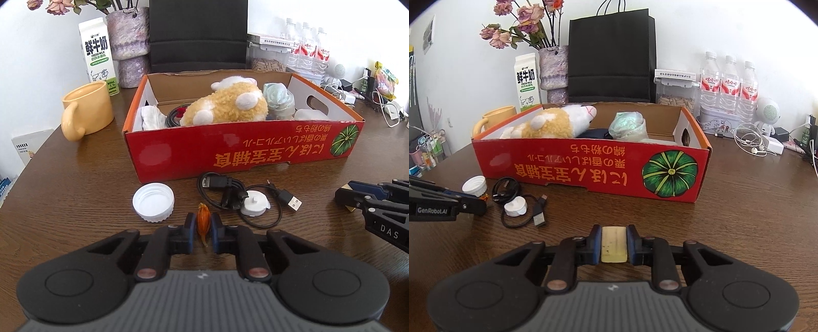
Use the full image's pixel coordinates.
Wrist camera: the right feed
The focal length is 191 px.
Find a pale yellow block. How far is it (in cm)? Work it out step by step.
Pixel: (614, 245)
Endpoints: (614, 226), (614, 263)
Span in pixels = 263 − 226 = 37 px
Real span ≈ 2.5 cm
Depth = focal length × real span / span in pixels = 191 × 2.5 / 37 = 12.9 cm
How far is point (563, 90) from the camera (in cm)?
55.8
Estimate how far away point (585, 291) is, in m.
0.05
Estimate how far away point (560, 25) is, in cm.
49.2
